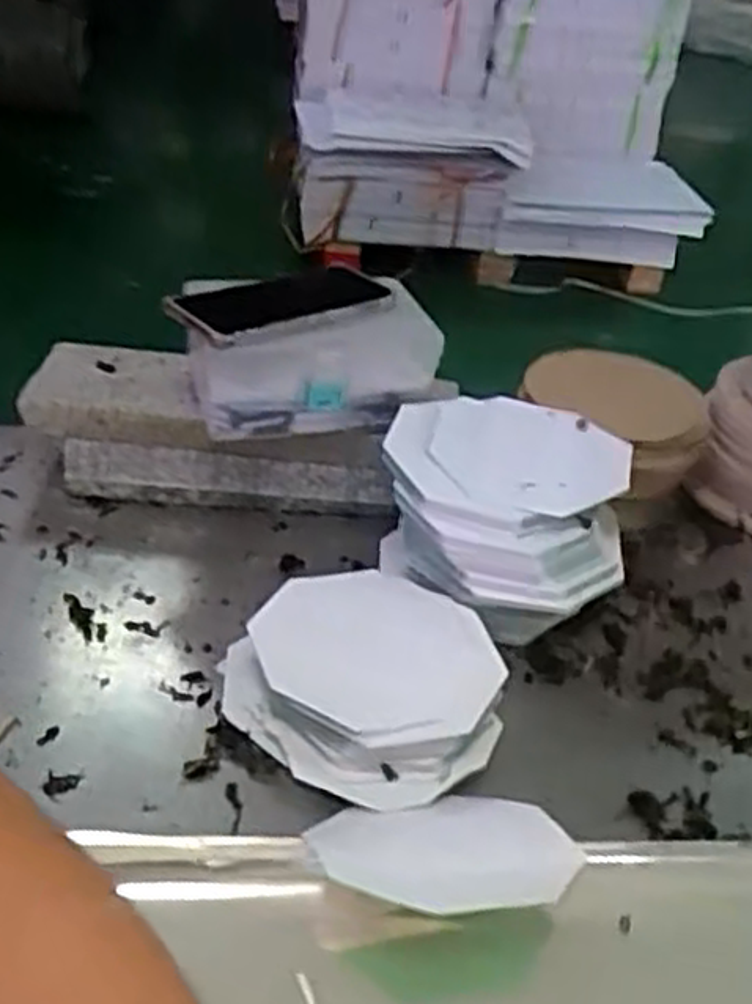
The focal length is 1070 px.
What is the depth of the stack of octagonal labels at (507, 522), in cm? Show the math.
Edges: (383, 461), (632, 461)
Actual span ≈ 18.0 cm
Apparent span = 632 − 383 = 249 px
Depth = focal length × actual span / apparent span = 1070 × 18.0 / 249 = 77.3 cm
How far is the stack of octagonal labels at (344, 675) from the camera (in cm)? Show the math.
Edges: (218, 670), (507, 670)
Actual span ≈ 18.4 cm
Apparent span = 507 − 218 = 289 px
Depth = focal length × actual span / apparent span = 1070 × 18.4 / 289 = 68.1 cm
